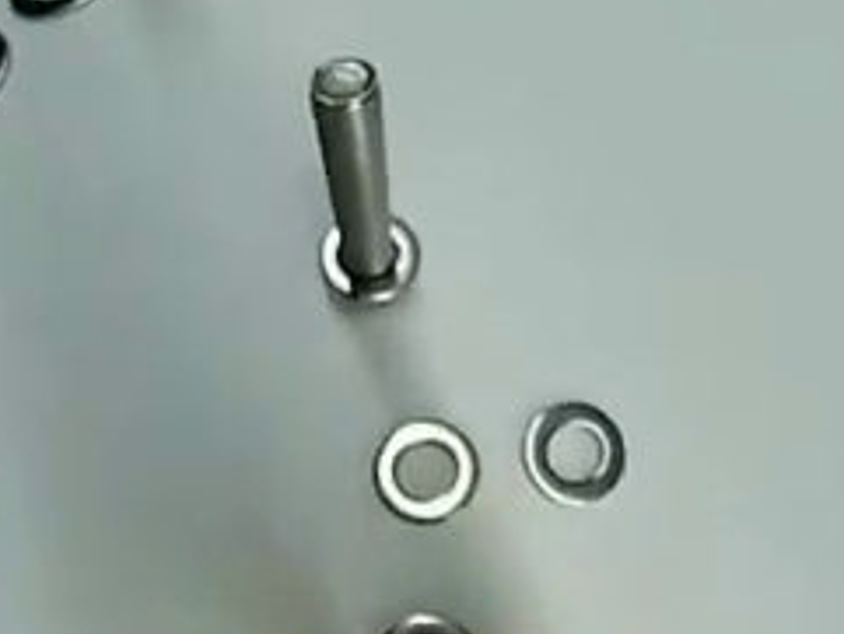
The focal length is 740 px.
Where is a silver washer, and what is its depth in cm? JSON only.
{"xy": [425, 432], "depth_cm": 13.8}
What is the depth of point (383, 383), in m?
0.142
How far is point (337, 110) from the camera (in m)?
0.094
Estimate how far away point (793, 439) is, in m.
0.136
